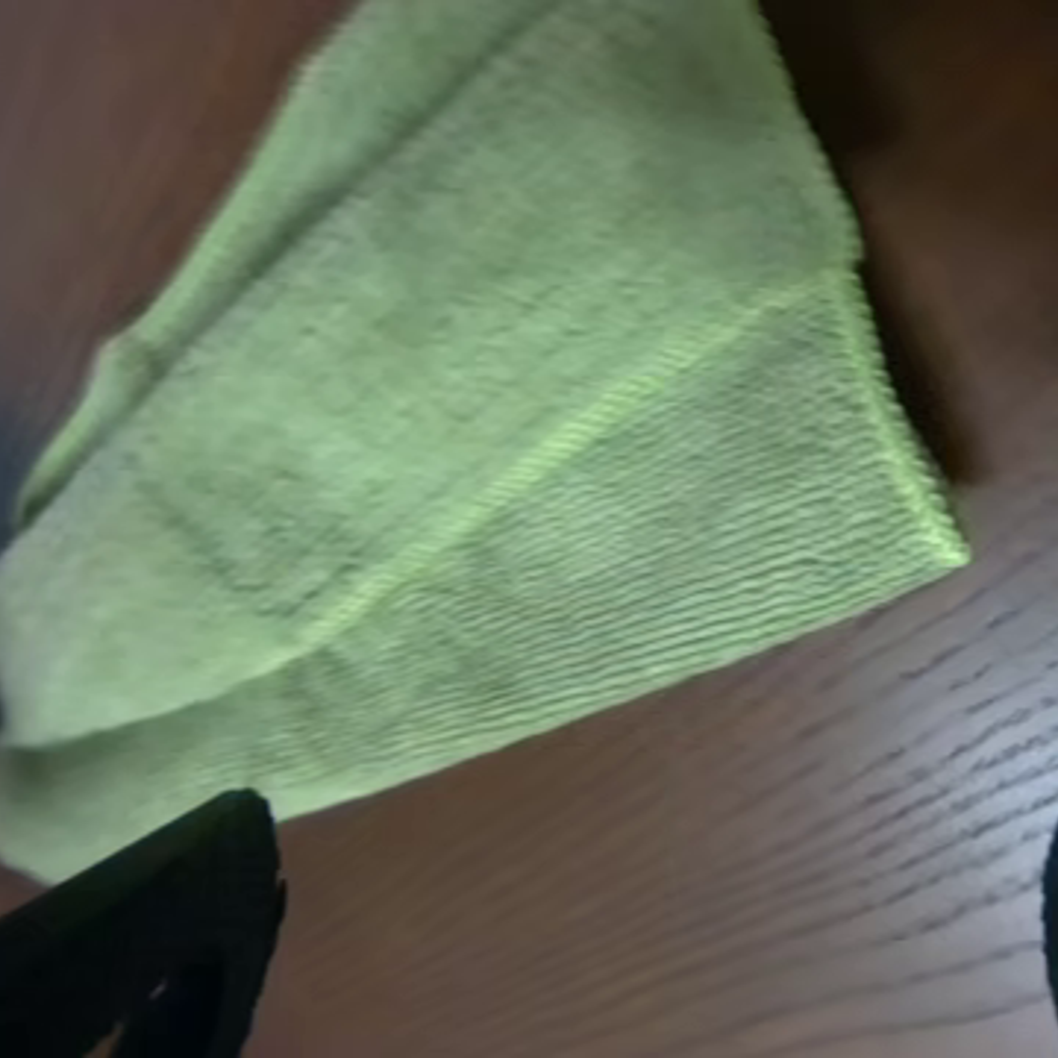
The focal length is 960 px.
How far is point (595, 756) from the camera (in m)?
0.205
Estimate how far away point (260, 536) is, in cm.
21.0
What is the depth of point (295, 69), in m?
0.188
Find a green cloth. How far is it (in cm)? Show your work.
Location: (477, 468)
Edge pixels: (279, 114), (496, 748)
Size in the image = √((496 − 279)² + (748 − 114)²) = 670 px
Physical size ≈ 13.9 cm
Distance from the camera = focal length × physical size ÷ size in the image = 960 × 13.9 ÷ 670 = 19.9 cm
